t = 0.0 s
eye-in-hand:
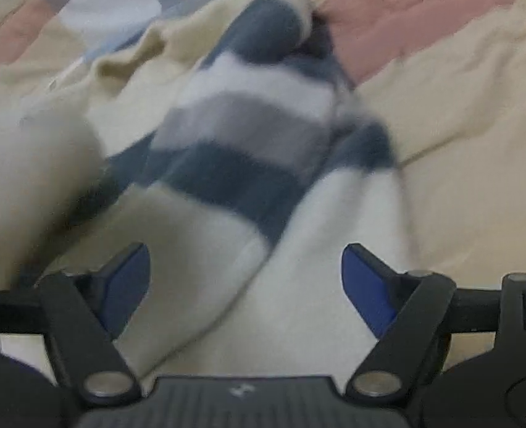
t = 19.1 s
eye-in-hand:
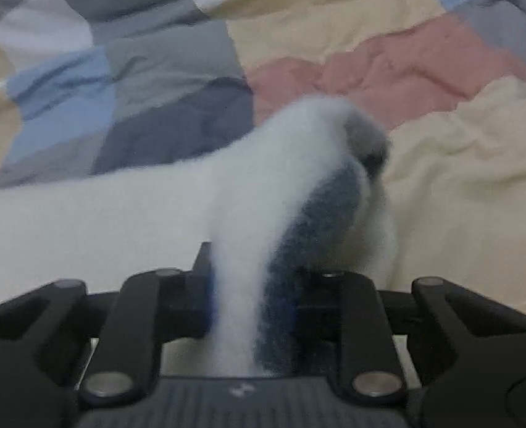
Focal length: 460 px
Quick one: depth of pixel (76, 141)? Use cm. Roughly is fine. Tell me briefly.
48 centimeters or so.

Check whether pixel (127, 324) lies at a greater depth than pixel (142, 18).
No

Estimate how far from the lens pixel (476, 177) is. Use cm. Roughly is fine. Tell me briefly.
27 centimeters or so.

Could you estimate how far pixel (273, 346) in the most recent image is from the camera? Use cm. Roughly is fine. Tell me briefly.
I'd say 10 centimeters.

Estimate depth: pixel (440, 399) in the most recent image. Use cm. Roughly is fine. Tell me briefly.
It's about 6 centimeters away.

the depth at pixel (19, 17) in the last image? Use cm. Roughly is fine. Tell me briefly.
Close to 64 centimeters.

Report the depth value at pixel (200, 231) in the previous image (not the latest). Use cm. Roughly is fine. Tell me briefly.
Its depth is about 26 centimeters.

